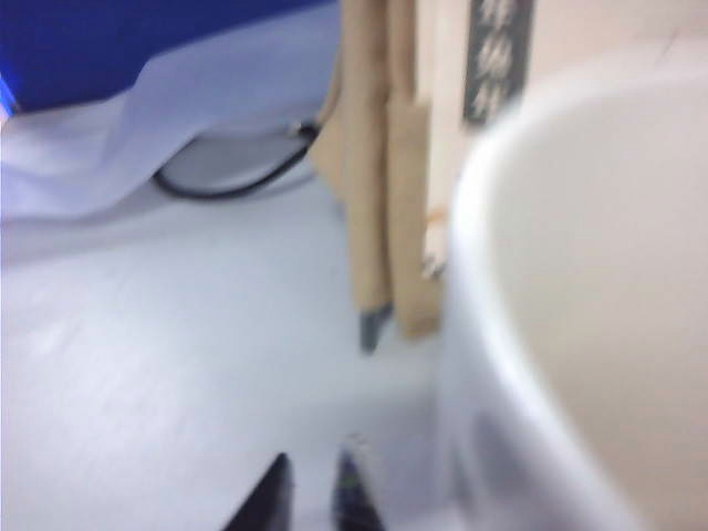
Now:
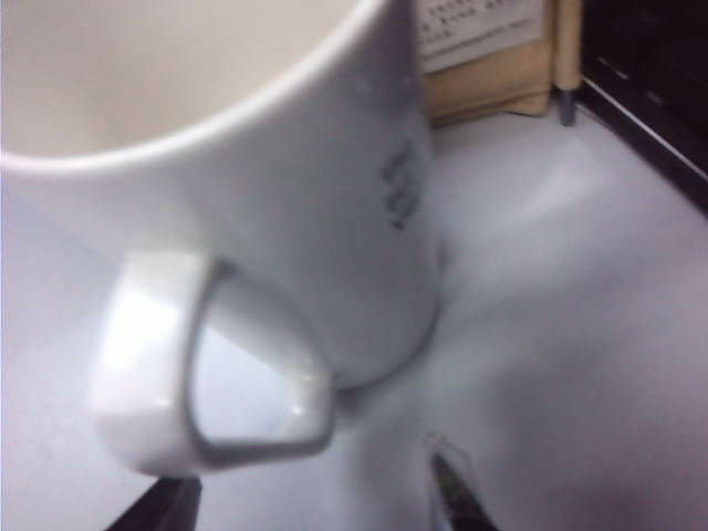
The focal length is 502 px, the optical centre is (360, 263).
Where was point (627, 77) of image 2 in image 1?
out of view
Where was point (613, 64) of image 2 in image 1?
out of view
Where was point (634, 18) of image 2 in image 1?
out of view
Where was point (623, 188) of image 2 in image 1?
out of view
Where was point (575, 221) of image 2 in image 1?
out of view
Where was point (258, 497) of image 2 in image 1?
out of view
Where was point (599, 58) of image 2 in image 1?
out of view
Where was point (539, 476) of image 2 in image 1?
out of view
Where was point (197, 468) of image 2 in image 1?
moved
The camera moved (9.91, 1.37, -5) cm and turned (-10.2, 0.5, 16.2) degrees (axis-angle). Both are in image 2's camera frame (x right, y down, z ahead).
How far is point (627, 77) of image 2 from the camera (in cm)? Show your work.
Same point in image 1: out of view, so can't triangulate
Depth ≈ 18.0 cm
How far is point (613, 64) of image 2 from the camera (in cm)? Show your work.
Same point in image 1: out of view, so can't triangulate
Depth ≈ 18.3 cm
